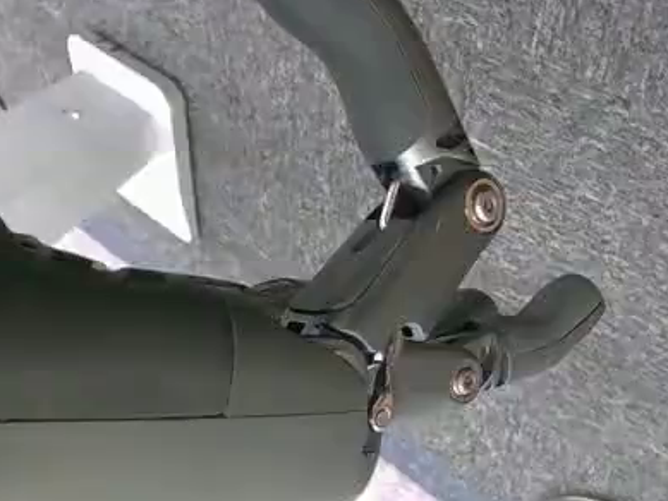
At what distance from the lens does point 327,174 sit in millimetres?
1056

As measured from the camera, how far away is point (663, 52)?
603 millimetres

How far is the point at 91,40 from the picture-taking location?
1310 millimetres

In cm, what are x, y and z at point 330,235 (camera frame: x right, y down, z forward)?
(-0.1, -2.3, 112.4)

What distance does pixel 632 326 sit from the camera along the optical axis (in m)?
0.78

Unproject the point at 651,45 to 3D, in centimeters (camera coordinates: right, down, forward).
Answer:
(27.7, -18.0, 60.9)

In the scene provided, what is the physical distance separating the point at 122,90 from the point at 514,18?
0.79 meters

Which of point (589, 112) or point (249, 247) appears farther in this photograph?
point (249, 247)

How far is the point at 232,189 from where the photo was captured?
1.25 metres

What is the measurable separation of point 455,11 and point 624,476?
60.4cm

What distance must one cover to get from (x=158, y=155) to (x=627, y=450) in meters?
0.88

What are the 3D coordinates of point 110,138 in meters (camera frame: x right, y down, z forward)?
(-0.351, -0.182, 1.249)

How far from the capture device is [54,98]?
1.30m

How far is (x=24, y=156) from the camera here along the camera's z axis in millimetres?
1186

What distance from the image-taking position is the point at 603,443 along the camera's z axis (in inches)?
35.41

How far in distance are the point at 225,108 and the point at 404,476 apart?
0.68m

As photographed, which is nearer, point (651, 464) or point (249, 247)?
point (651, 464)

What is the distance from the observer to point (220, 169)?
1.25 meters

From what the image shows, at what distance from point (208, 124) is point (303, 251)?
0.25 meters

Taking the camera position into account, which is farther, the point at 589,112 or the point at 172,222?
the point at 172,222

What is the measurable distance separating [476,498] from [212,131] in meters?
0.71
